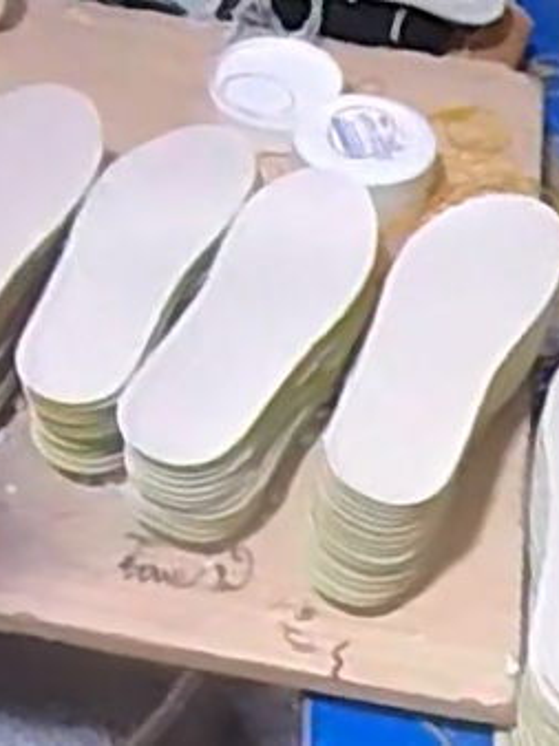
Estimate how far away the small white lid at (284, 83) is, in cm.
101.5
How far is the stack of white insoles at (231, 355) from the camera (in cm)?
77.4
